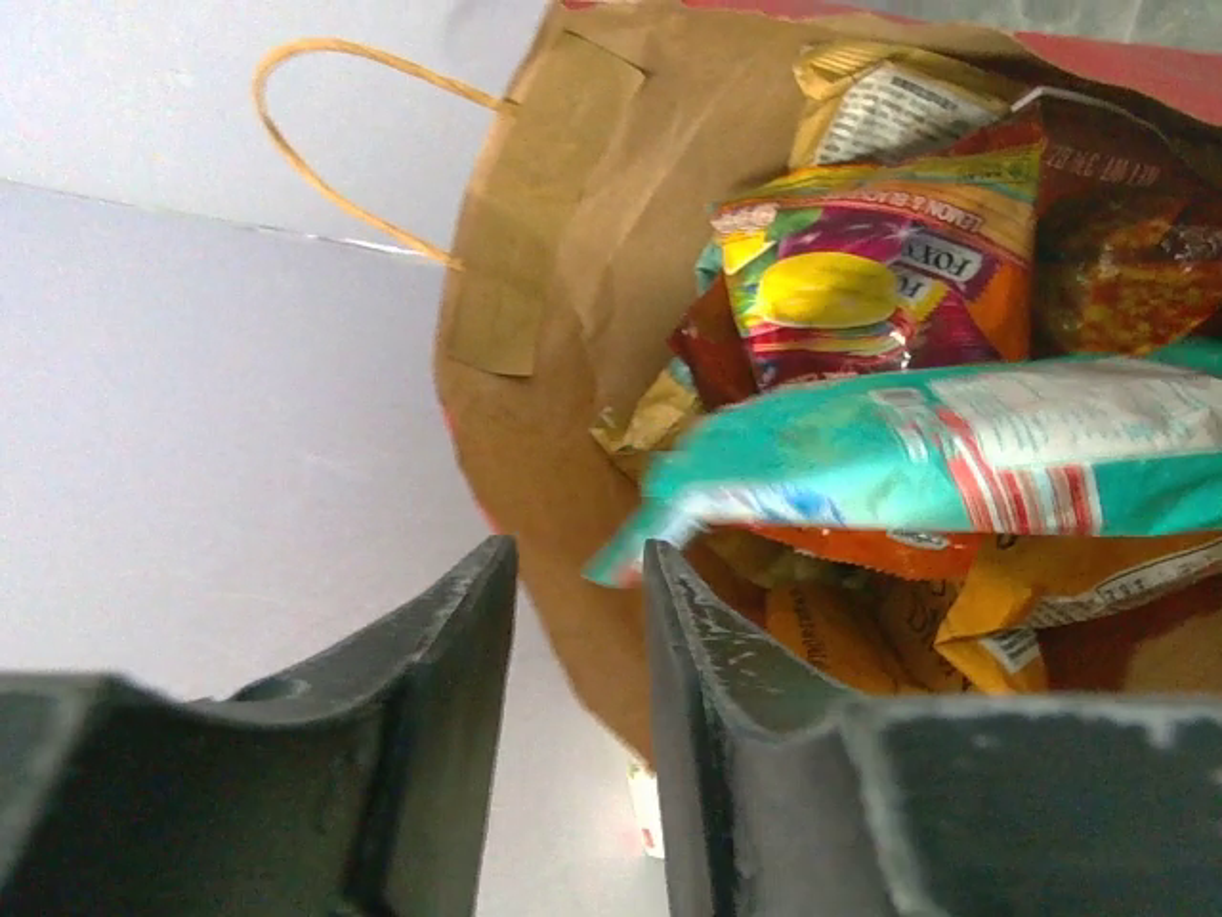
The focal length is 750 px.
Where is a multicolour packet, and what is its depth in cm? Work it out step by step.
Position in the image: (863, 268)
Edge pixels: (728, 285), (1031, 250)
Span in the image = √((1031 - 728)² + (285 - 250)²) = 305 px
Physical span ≈ 11.2 cm
Distance = focal length · physical span / span in the image = 750 · 11.2 / 305 = 27.5 cm
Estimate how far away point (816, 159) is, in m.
0.306
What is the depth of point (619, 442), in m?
0.344
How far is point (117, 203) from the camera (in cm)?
41.4
